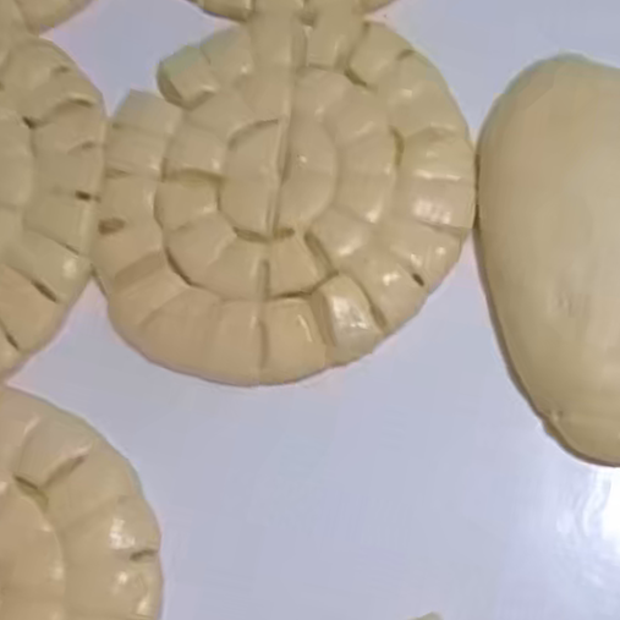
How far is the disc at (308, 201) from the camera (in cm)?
71.9
